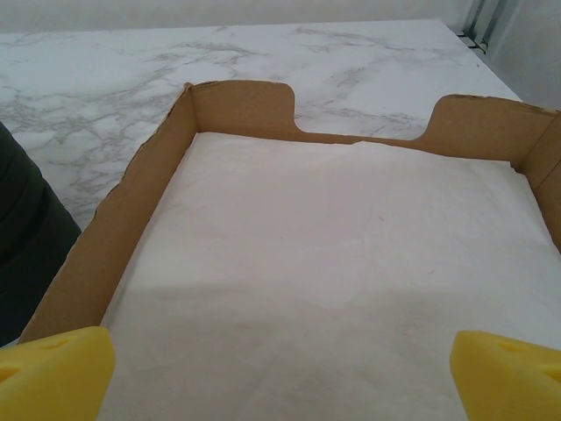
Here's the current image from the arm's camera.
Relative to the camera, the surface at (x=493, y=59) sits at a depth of 40 cm.
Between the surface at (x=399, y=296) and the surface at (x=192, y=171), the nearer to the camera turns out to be the surface at (x=399, y=296).
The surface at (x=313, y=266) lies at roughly 15 cm from the camera.
